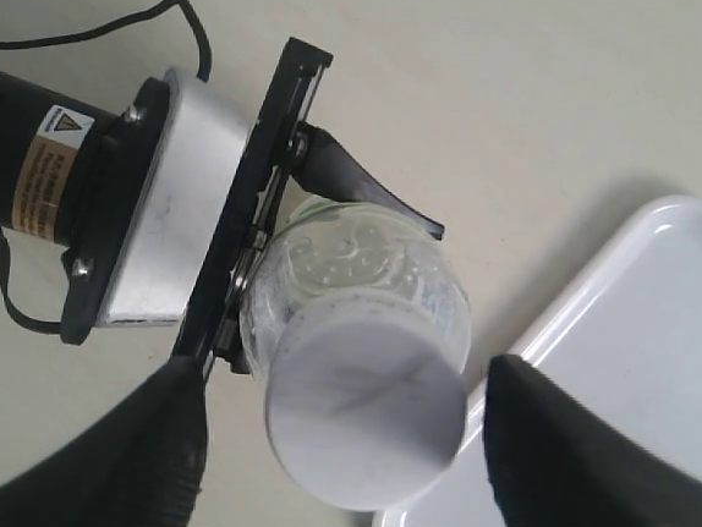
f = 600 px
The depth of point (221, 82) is 35.5 centimetres.
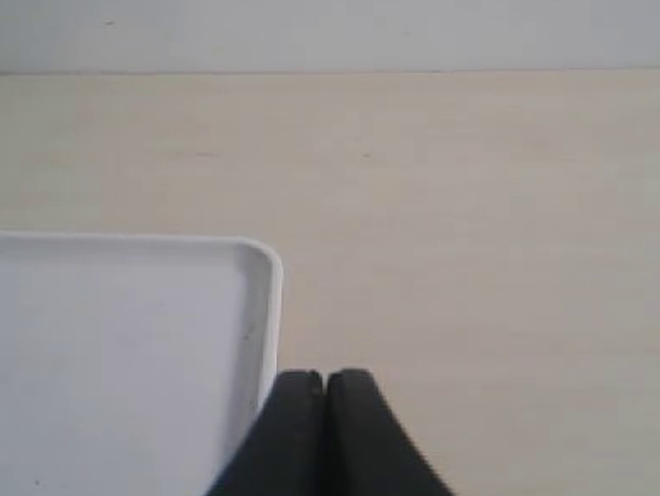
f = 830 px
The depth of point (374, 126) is 61.9 centimetres.
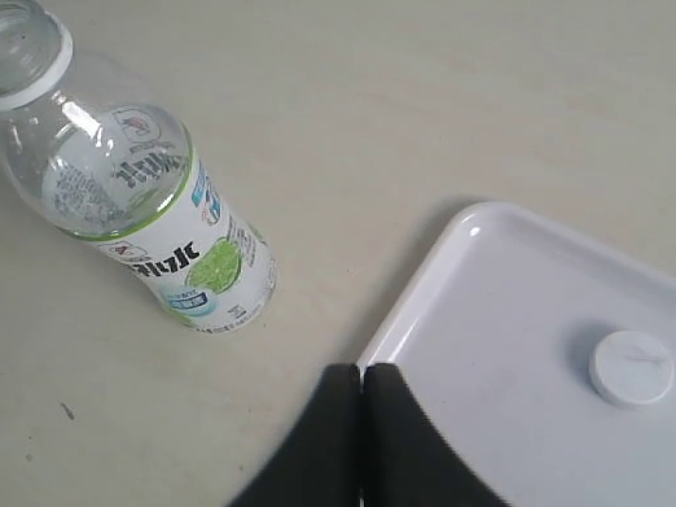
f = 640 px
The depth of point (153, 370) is 39.6 centimetres.
